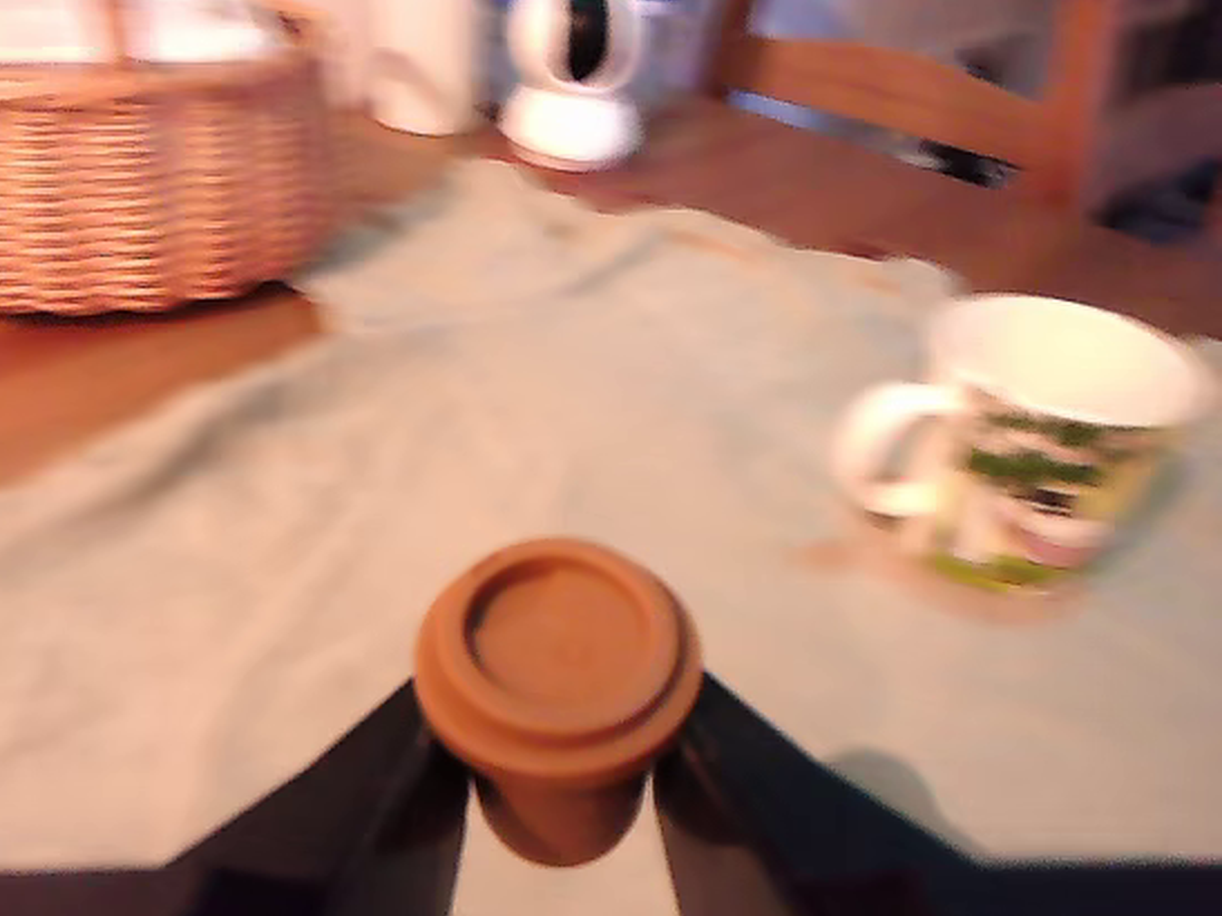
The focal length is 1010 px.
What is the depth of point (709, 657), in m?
0.323
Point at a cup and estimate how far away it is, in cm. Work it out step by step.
Location: (1010, 508)
Edge pixels: (918, 553), (1106, 312)
Span in the image = sqrt((1106 - 918)^2 + (553 - 312)^2) = 306 px
True span ≈ 10.9 cm
Depth = focal length * true span / span in the image = 1010 * 10.9 / 306 = 36.0 cm
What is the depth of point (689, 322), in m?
0.497
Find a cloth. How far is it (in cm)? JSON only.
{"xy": [63, 669], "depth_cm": 30.6}
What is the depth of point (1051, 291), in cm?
55.4
